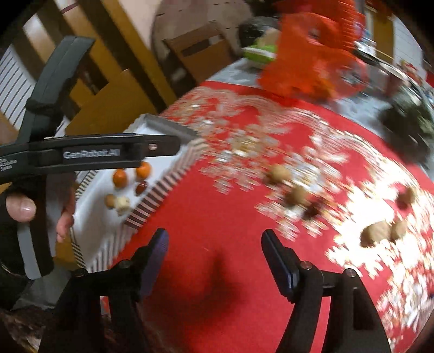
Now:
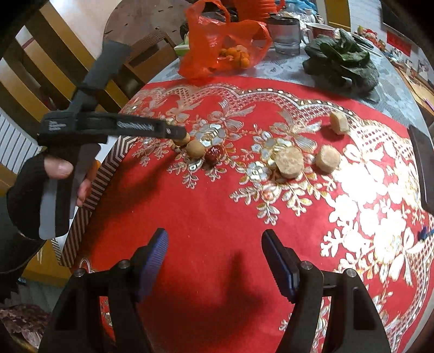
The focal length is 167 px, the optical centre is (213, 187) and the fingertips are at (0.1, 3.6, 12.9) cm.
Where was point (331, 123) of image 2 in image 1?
[406, 193]
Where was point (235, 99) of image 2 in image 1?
[326, 138]
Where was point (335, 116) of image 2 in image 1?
[411, 188]
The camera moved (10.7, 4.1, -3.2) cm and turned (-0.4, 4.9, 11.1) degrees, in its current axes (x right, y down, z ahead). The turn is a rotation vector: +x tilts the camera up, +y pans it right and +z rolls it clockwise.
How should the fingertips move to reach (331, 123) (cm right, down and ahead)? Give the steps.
Same point in image 1: (406, 193)
Lens distortion: too large to triangulate
Depth by eye ~ 16.8 cm
Right of the camera ~ 15.6 cm
Down from the camera ~ -8.5 cm
From the fingertips = (right, down, depth) - fingertips = (15.6, -8.5, 16.8) - (0.1, 3.6, 12.9) = (15.5, -12.1, 3.9) cm
Between the fingers? no
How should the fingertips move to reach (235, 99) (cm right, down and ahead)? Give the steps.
Same point in image 1: (326, 138)
Lens distortion: too large to triangulate
Depth by eye ~ 25.8 cm
Right of the camera ~ 3.7 cm
Down from the camera ~ -15.2 cm
From the fingertips = (right, down, depth) - fingertips = (3.7, -15.2, 25.8) - (0.1, 3.6, 12.9) = (3.6, -18.8, 12.9) cm
Between the fingers? no
